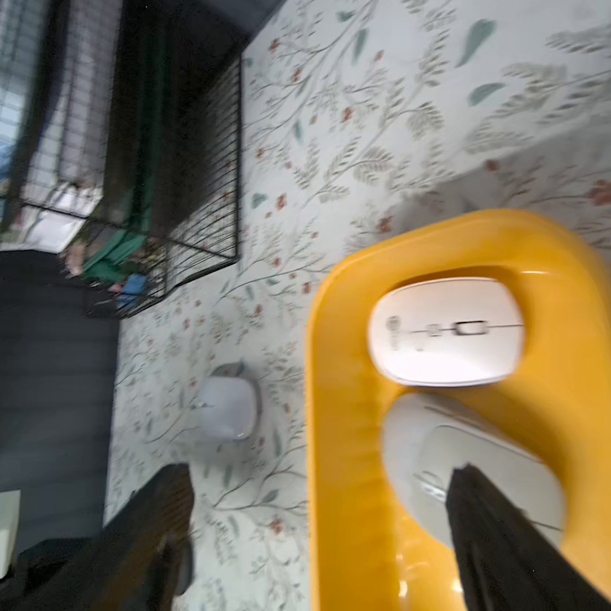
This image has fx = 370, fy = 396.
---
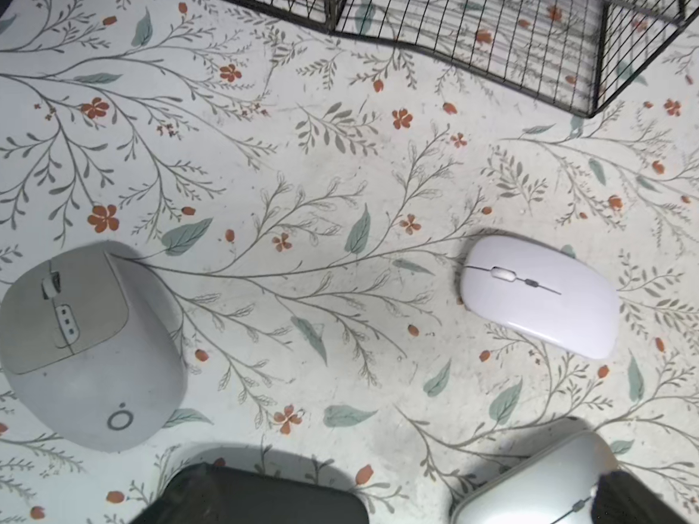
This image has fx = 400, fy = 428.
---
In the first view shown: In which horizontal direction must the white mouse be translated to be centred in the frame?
Left
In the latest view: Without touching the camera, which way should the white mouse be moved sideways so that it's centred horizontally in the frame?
Right
